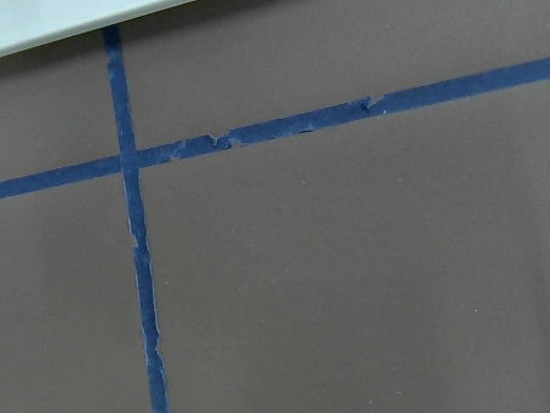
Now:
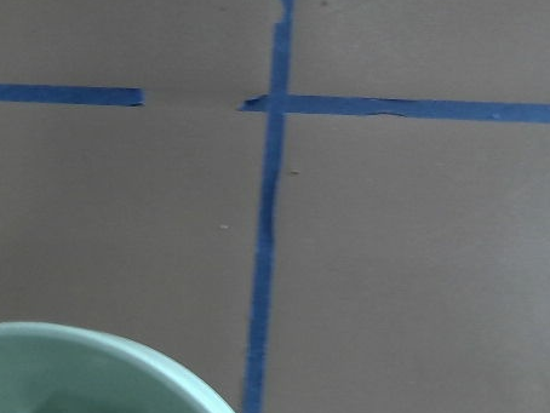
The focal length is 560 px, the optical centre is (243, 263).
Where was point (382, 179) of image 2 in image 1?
out of view
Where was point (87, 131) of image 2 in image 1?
out of view
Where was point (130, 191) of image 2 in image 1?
out of view
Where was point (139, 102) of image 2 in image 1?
out of view
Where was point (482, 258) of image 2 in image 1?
out of view
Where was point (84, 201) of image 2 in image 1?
out of view
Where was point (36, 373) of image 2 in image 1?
out of view
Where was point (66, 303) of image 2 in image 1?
out of view
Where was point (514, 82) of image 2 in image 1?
out of view
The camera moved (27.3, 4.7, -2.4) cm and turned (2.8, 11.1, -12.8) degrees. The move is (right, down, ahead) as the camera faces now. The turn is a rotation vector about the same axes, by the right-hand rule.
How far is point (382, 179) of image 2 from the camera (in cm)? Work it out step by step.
Match in image 1: out of view, so can't triangulate
Depth by eye: about 29.1 cm
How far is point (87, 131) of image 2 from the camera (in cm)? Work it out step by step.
Match in image 1: out of view, so can't triangulate
Depth by eye: about 30.3 cm
